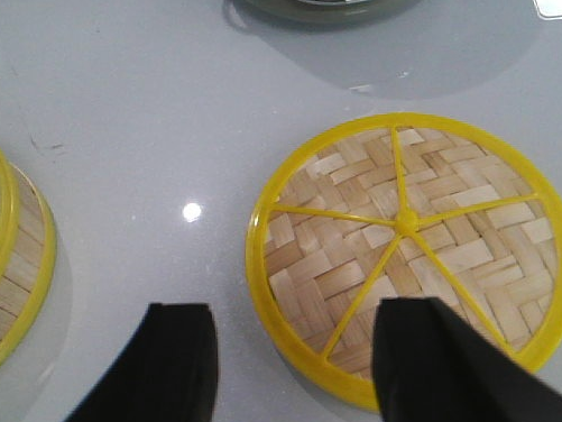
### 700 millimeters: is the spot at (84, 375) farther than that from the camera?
nope

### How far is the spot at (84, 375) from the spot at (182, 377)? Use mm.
approx. 333 millimeters

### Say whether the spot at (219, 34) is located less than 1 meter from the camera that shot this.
yep

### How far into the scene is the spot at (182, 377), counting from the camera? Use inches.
approx. 3.4 inches

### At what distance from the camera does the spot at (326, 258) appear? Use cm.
approx. 36.8 centimeters

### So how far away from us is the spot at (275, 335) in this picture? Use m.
approx. 0.363 meters

